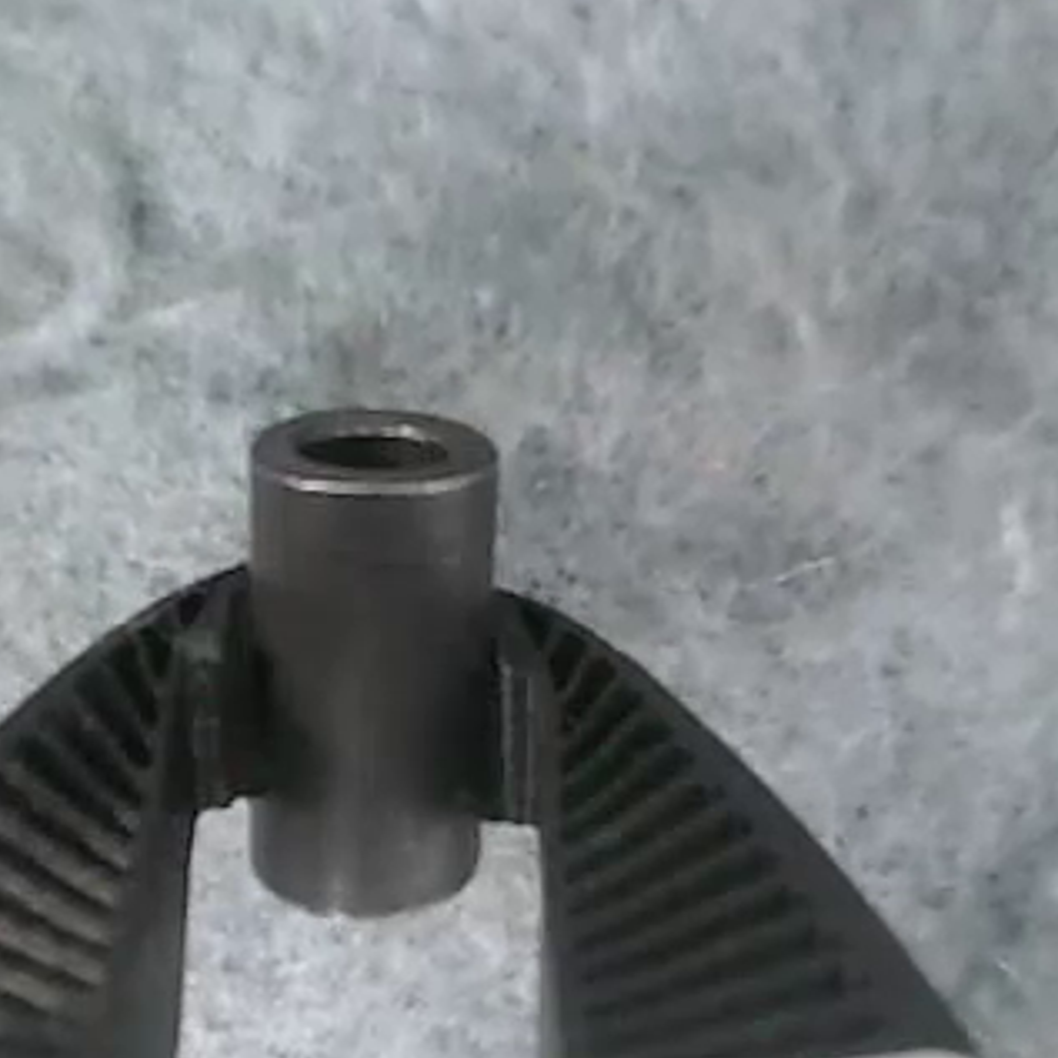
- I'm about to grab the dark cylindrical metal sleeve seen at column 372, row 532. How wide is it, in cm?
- 1.8 cm
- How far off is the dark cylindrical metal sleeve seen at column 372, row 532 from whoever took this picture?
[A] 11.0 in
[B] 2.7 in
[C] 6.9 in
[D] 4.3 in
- D
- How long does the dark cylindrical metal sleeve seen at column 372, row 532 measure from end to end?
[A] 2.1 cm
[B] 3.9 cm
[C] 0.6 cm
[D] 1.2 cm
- B
